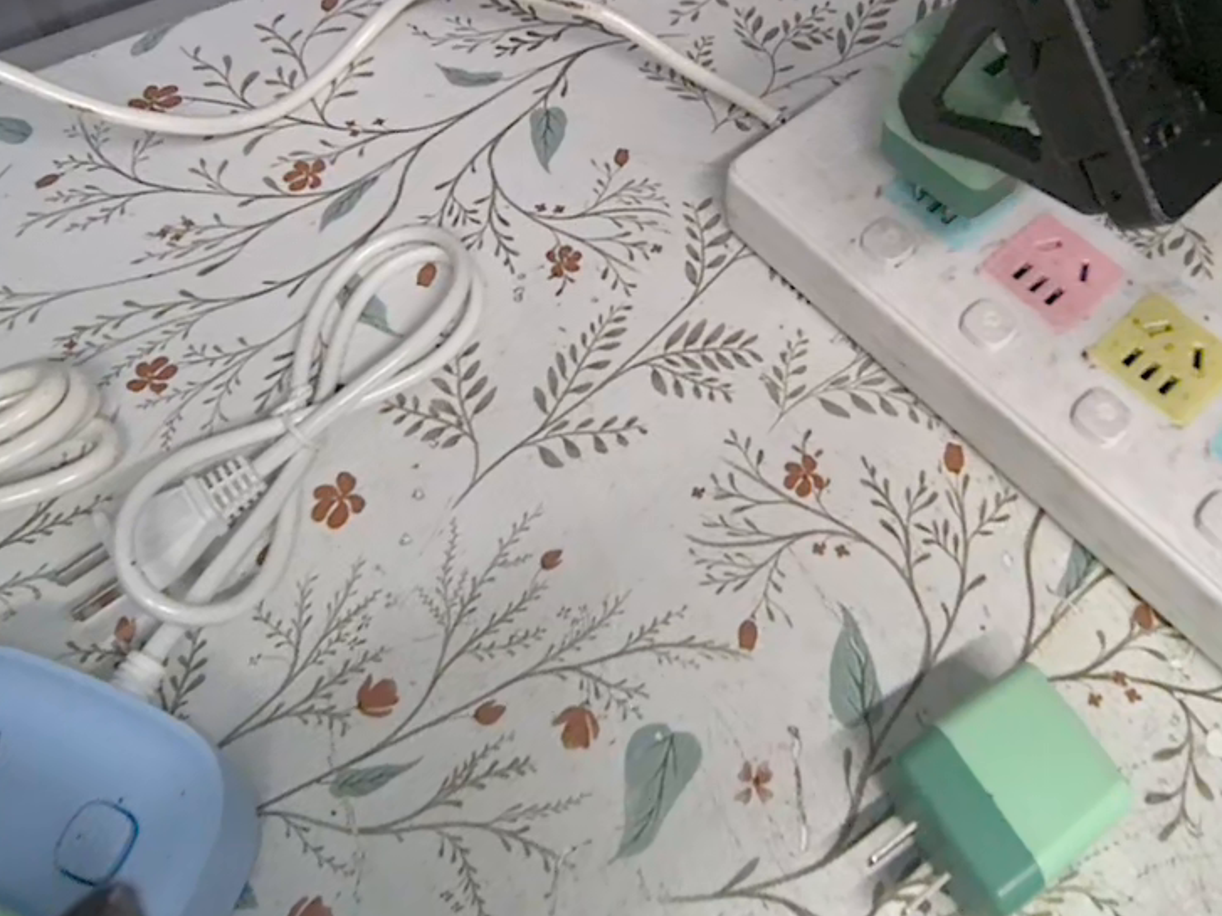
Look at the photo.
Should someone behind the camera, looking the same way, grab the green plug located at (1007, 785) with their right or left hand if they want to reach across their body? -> left
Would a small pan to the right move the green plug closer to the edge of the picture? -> no
